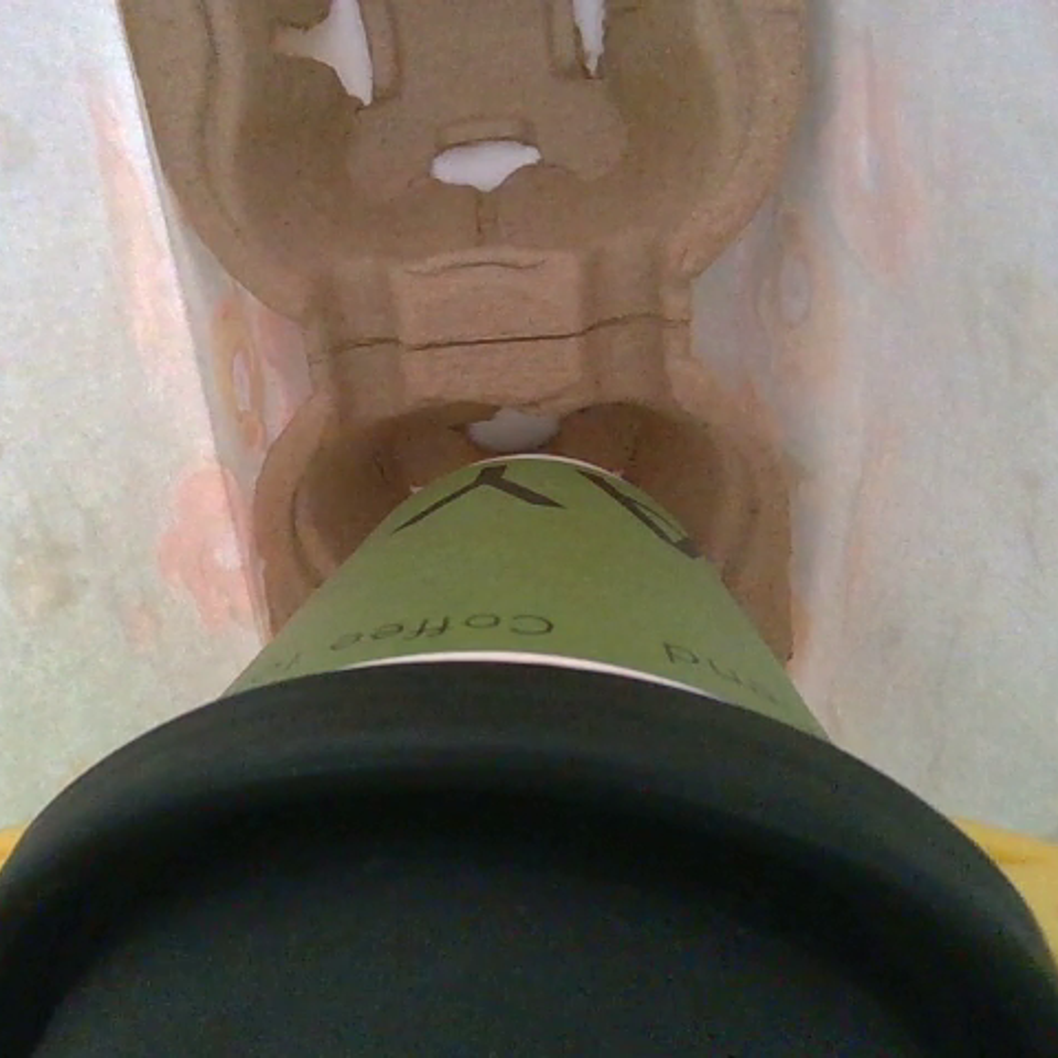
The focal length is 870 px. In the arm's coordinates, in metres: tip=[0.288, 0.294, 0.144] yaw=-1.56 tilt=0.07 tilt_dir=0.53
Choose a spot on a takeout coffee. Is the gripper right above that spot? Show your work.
Takeout coffee: pixel (523, 583)
Going straight down, the gripper lands at: (494, 481)
Error right in the image ≈ 0.004 m
Error up in the image ≈ 0.029 m (measured in the arm's xy plane; from this camera angle, the point appears below the landing spot)
Image right, in the arm's axes = (cos(yaw), sin(yaw)) = (cos(-1.56), sin(-1.56)) = (0.011, -1.000)
Image up, in the arm's axes = (-sin(yaw), cos(yaw)) = (1.000, 0.011)
Move = error right × image right + error up × image up = 0.004 × (0.011, -1.000) + 0.029 × (1.000, 0.011) = (0.029, -0.004) m
Target = tip + move = (0.288, 0.294) + (0.029, -0.004) = (0.317, 0.290) m
Length of the move = √(0.029² + (-0.004)²) = 0.029 m
Lined up (within 0.02 m)? 0.029 ≥ 0.02, so no
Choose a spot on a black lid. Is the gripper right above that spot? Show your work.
Black lid: pixel (501, 884)
Going straight down, the gripper lands at: (494, 481)
Error right in the image ≈ 0.002 m
Error up in the image ≈ 0.026 m (measured in the arm's xy plane; from this camera angle, the point appears below the landing spot)
Image right, in the arm's axes = (cos(yaw), sin(yaw)) = (cos(-1.56), sin(-1.56)) = (0.011, -1.000)
Image up, in the arm's axes = (-sin(yaw), cos(yaw)) = (1.000, 0.011)
Move = error right × image right + error up × image up = 0.002 × (0.011, -1.000) + 0.026 × (1.000, 0.011) = (0.026, -0.002) m
Target = tip + move = (0.288, 0.294) + (0.026, -0.002) = (0.314, 0.292) m
Length of the move = √(0.026² + (-0.002)²) = 0.026 m
Lined up (within 0.02 m)? 0.026 ≥ 0.02, so no
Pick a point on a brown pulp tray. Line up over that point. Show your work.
Brown pulp tray: pixel (479, 199)
Going straight down, the gripper lands at: (494, 481)
Error right in the image ≈ -0.002 m
Error up in the image ≈ 0.063 m
Image right, in the arm's axes = (cos(yaw), sin(yaw)) = (cos(-1.56), sin(-1.56)) = (0.011, -1.000)
Image up, in the arm's axes = (-sin(yaw), cos(yaw)) = (1.000, 0.011)
Move = error right × image right + error up × image up = -0.002 × (0.011, -1.000) + 0.063 × (1.000, 0.011) = (0.063, 0.003) m
Target = tip + move = (0.288, 0.294) + (0.063, 0.003) = (0.351, 0.297) m
Length of the move = √(0.063² + 0.003²) = 0.063 m
Lined up to begin with (within 0.02 m)? 0.063 ≥ 0.02, so no
